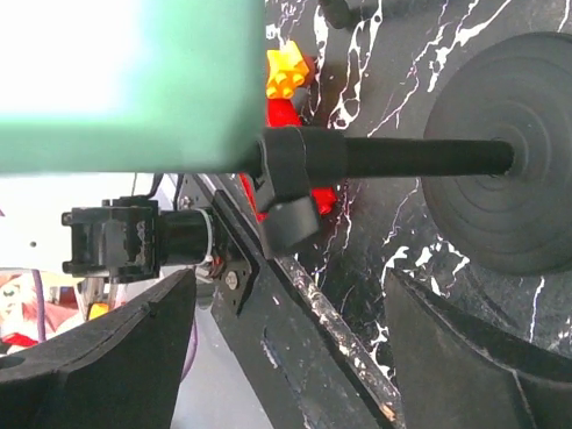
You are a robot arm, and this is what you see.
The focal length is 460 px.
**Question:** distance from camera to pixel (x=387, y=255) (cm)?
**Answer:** 30.7 centimeters

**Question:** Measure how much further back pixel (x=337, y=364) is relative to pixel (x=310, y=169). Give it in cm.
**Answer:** 20.9 centimeters

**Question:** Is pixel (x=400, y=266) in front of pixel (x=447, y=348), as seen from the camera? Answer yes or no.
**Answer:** no

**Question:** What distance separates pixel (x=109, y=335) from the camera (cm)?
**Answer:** 8.9 centimeters

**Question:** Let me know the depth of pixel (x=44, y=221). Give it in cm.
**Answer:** 43.1 centimeters

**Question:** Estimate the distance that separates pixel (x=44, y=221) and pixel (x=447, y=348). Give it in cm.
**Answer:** 43.0 centimeters

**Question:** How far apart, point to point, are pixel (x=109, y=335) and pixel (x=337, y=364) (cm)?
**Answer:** 29.3 centimeters

